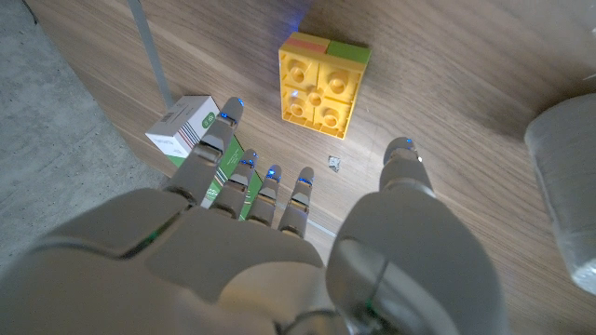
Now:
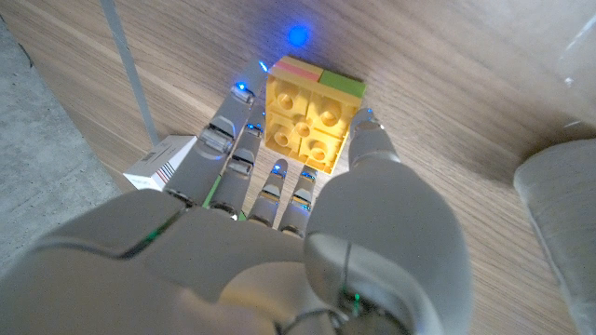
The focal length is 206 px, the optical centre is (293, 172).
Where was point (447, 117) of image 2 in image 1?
[468, 72]
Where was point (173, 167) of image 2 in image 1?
[193, 127]
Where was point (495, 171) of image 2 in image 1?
[508, 126]
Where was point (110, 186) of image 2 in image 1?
[124, 149]
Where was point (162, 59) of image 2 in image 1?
[176, 13]
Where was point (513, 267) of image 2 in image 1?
[511, 218]
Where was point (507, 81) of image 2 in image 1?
[534, 32]
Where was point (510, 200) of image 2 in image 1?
[519, 154]
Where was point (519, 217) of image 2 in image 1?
[524, 170]
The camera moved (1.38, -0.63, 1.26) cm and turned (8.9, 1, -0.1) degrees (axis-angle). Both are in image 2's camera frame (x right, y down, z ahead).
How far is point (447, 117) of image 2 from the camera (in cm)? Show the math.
In image 1: (468, 72)
Lens distortion: small, but non-square pixels can throw off triangulation
Depth by eye ≈ 14.0 cm
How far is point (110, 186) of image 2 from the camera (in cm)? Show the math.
In image 1: (124, 149)
Lens distortion: small
Corrected for the turn = (124, 149) rotated by (-8.9, -1, 0.1) degrees = (119, 181)
Parallax in x = 119 - 110 = 9 px, too small to triangulate
Depth by eye ≈ 57.5 cm
